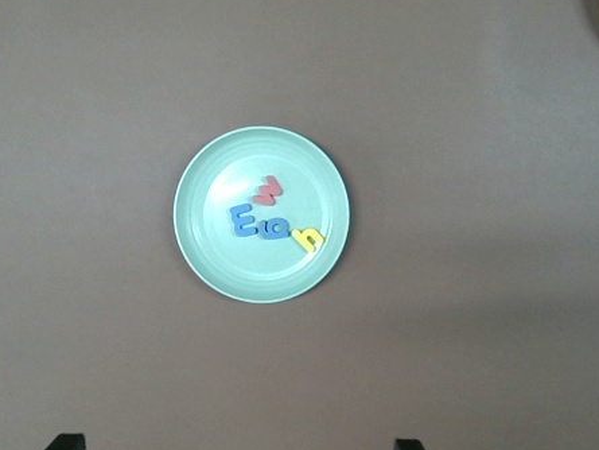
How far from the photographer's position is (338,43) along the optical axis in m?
0.606

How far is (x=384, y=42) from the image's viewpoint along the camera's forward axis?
0.606m

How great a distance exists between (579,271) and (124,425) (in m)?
0.583

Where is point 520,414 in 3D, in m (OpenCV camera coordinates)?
(0.268, 0.230, 0.628)

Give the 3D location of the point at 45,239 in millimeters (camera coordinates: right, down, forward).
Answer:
(-310, 17, 619)

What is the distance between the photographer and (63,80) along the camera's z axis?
0.610m

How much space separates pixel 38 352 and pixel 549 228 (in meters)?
0.636

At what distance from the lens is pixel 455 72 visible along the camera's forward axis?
0.607m

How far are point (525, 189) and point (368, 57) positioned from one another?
0.768 feet

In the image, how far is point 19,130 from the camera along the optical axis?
0.613 m

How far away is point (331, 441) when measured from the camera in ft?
2.071

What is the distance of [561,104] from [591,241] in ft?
0.526

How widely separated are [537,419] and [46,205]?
650mm

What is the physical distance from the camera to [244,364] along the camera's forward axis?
0.626m

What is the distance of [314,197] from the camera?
24.02 inches

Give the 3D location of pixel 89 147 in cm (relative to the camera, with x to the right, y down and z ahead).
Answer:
(-24.9, -9.1, 61.3)

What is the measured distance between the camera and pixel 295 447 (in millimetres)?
632

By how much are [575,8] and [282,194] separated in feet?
1.246
